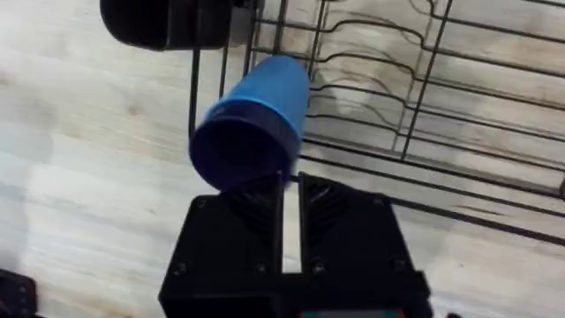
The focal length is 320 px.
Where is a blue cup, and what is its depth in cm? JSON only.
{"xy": [245, 140], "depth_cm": 26.2}
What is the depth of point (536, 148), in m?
0.315
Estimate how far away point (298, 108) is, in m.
0.257
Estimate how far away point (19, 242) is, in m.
0.466
